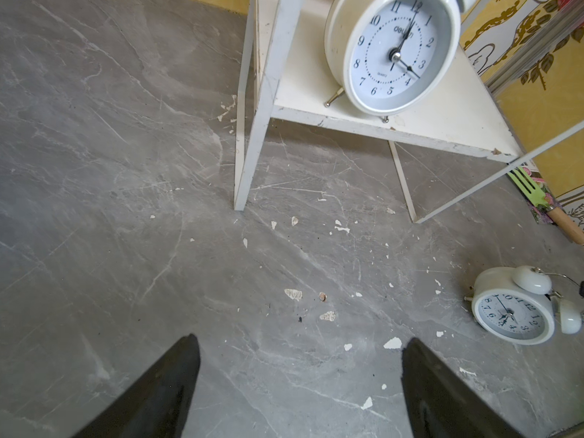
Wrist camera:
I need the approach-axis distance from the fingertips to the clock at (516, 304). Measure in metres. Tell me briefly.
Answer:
Still 0.166 meters.
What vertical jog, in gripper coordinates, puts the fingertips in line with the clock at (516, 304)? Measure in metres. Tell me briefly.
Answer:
The gripper should go 0.152 meters down.
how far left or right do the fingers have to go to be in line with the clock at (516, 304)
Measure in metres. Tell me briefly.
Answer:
Approximately 0.282 meters to the right.
